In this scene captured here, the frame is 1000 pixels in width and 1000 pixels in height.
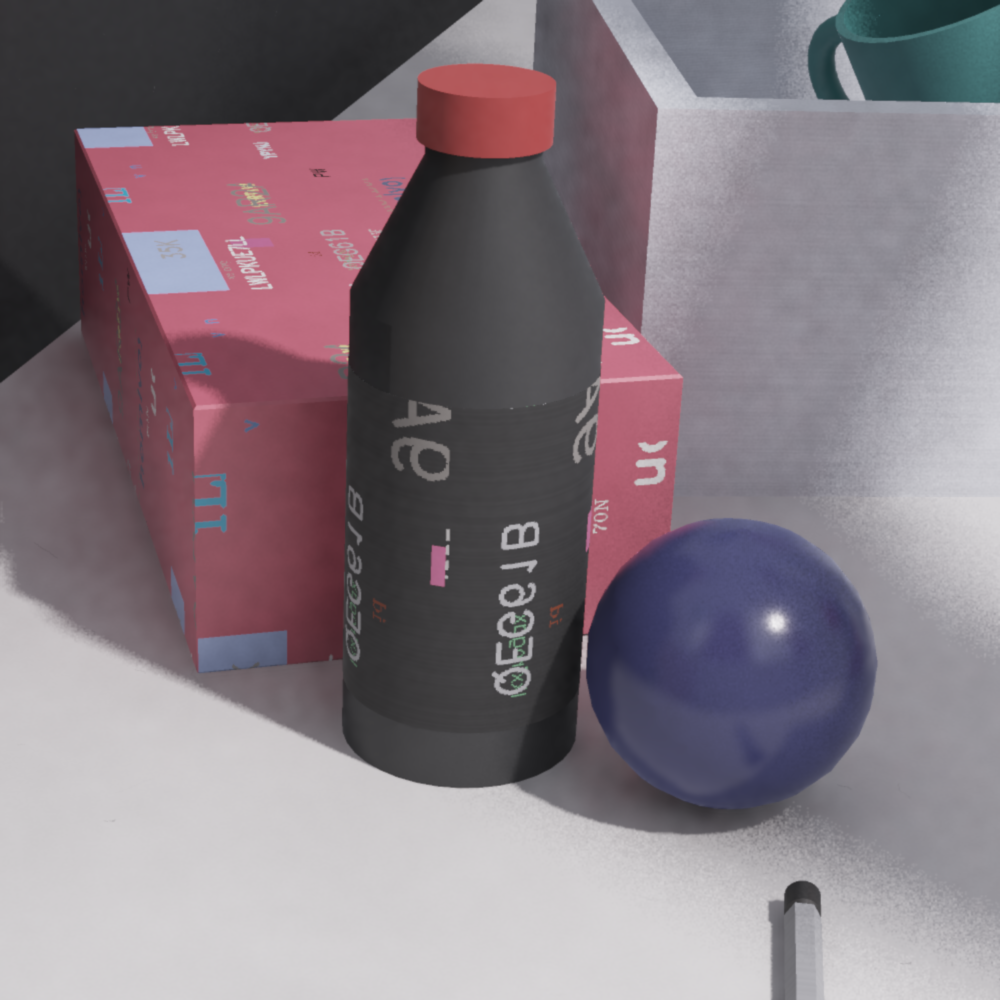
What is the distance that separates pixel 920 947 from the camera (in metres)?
0.477

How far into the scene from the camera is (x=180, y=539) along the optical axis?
0.581 meters

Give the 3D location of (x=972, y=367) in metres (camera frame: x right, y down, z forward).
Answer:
(0.142, -0.040, 0.676)

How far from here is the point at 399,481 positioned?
0.499m

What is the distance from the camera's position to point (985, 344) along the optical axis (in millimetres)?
673

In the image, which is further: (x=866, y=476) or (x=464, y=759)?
(x=866, y=476)

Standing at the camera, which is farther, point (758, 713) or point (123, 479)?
point (123, 479)

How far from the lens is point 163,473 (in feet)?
1.979

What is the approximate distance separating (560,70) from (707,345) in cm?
21.6

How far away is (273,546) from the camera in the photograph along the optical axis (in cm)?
56.1

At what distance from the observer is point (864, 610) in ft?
1.673

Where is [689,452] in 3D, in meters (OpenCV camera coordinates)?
(0.057, -0.014, 0.679)

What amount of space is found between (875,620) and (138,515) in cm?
21.4

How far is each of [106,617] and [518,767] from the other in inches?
5.19

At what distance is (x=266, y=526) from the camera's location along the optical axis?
21.99 inches

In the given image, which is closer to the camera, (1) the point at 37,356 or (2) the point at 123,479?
(2) the point at 123,479

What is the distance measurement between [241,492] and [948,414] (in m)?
0.239
